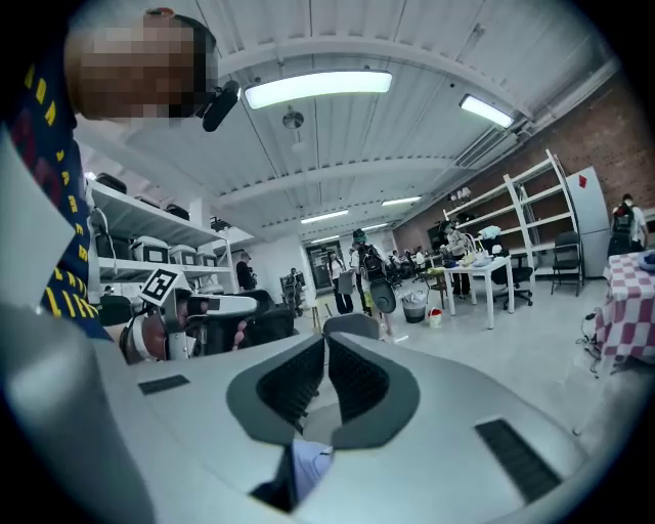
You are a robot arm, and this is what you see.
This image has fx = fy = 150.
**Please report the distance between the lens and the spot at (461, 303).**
roughly 2.246 m

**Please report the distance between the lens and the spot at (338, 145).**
roughly 2.106 m

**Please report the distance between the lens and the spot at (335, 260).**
roughly 3.893 m

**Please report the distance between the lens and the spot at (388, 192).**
roughly 4.214 m

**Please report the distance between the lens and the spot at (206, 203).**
roughly 2.099 m

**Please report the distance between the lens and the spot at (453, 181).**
roughly 3.602 m

